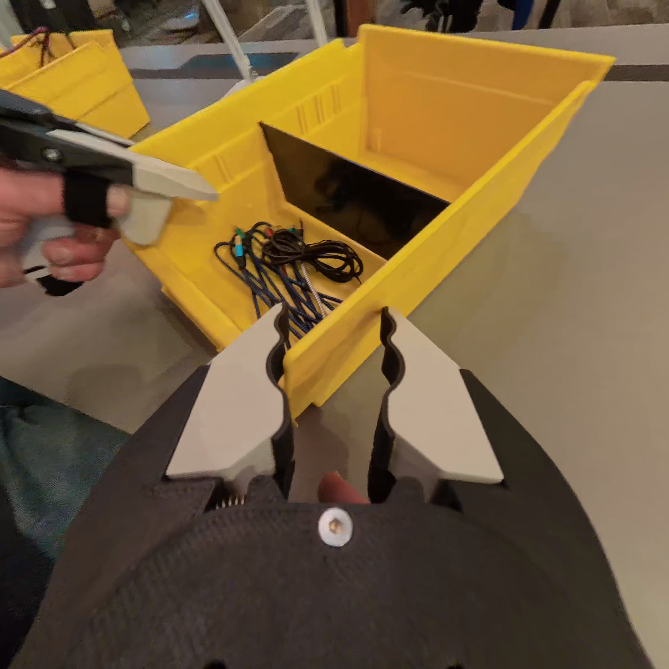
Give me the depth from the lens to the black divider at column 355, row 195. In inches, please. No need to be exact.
8 in
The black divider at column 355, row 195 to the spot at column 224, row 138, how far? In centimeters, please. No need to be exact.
12 cm
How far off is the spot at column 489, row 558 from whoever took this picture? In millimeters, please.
46 mm
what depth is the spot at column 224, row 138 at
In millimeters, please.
222 mm
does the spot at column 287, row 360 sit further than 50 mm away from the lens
yes
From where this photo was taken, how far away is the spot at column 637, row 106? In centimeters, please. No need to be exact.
32 cm
